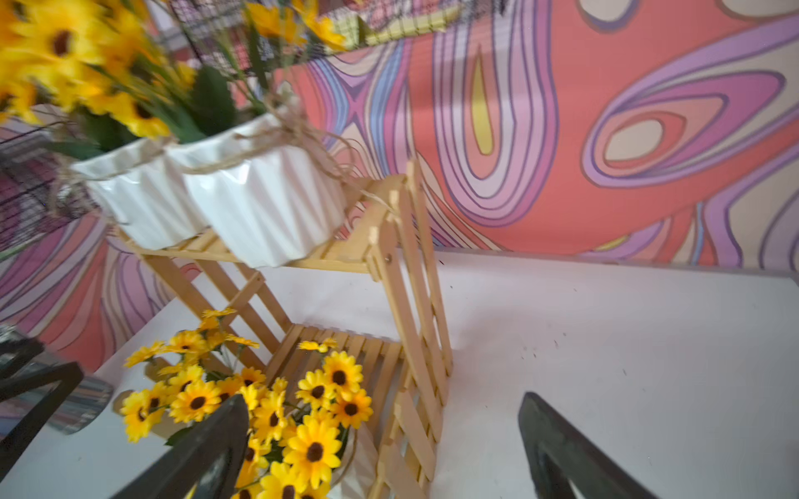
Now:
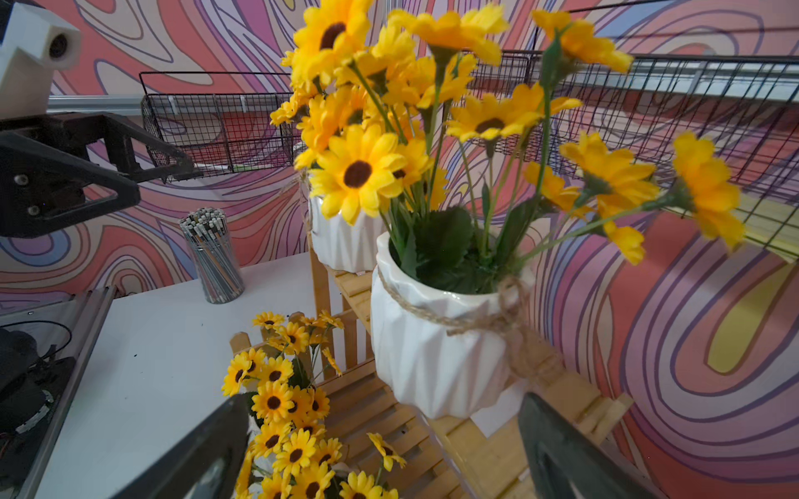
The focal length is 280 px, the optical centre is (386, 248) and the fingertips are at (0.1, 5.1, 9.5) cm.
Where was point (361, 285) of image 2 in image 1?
[208, 237]
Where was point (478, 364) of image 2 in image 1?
[296, 174]
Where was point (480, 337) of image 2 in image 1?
[281, 153]
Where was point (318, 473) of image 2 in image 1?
[273, 405]
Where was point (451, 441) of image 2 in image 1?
[326, 259]
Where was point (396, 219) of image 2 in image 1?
[161, 110]
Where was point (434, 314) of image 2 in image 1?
[234, 154]
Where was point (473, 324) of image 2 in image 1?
[267, 142]
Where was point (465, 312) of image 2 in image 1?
[252, 133]
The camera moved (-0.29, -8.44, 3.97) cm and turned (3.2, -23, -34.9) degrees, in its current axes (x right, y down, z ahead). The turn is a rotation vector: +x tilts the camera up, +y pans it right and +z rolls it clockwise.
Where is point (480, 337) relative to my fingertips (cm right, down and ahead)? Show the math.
Same point in image 1: (281, 153)
Lens distortion: small
Without the rotation = (281, 153) rotated by (-3.2, 23, 34.9) degrees = (457, 163)
Shift in y = 163 - 337 = -174 px
Pixels from centre = 163 - 248 = -85 px
Depth = (focal length * move down - pixels from centre * move ahead) / shift = (280 * (-8.44) - (-85) * 3.97) / (-174) = (-2363.2 - (-337.45)) / (-174) = -2025.75 / (-174) = 11.6 cm
Right of the camera ≈ 3.9 cm
Down from the camera ≈ 3.4 cm
From the fingertips = (right, down, depth) - fingertips = (3.9, 3.4, 11.6) - (0.1, 5.1, 9.5) = (3.8, -1.7, 2.1) cm
Between the fingers? no
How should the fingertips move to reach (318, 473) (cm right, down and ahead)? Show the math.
Same point in image 1: (273, 405)
Lens distortion: small
Without the rotation = (273, 405) rotated by (-3.2, 23, 34.9) degrees = (318, 351)
Shift in y = 351 - 473 = -122 px
Pixels from centre = 351 - 248 = 103 px
Depth = (focal length * move down - pixels from centre * move ahead) / shift = (280 * (-8.44) - 103 * 3.97) / (-122) = (-2363.2 - 408.91) / (-122) = -2772.11 / (-122) = 22.7 cm
Right of the camera ≈ -5.4 cm
Down from the camera ≈ 17.1 cm
From the fingertips = (right, down, depth) - fingertips = (-5.4, 17.1, 22.7) - (0.1, 5.1, 9.5) = (-5.5, 12.0, 13.2) cm
Between the fingers? no
